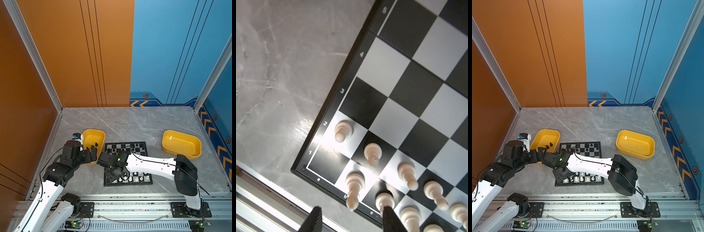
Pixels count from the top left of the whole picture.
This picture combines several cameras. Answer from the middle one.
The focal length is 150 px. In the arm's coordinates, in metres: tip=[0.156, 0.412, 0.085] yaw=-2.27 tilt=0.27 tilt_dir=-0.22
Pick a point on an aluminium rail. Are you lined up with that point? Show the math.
Aluminium rail: at (247, 207)
Going straight down, the gripper lands at: (356, 173)
Error right in the picture ~ -0.143 m
Error up in the picture ~ -0.066 m
Picture right, in the arm's axes = (cos(yaw), sin(yaw)) = (cos(-2.27), sin(-2.27)) = (-0.644, -0.765)
Picture up, in the arm's axes = (-sin(yaw), cos(yaw)) = (0.765, -0.644)
Move = error right * picture right + error up * picture up = -0.143 * (-0.644, -0.765) + (-0.066) * (0.765, -0.644) = (0.042, 0.152) m
New position = tip + move = (0.156, 0.412) + (0.042, 0.152) = (0.198, 0.564) m
Length of the move = sqrt(0.042**2 + 0.152**2) = 0.158 m
Lined up (within 0.02 m)? 0.158 >= 0.02, so no
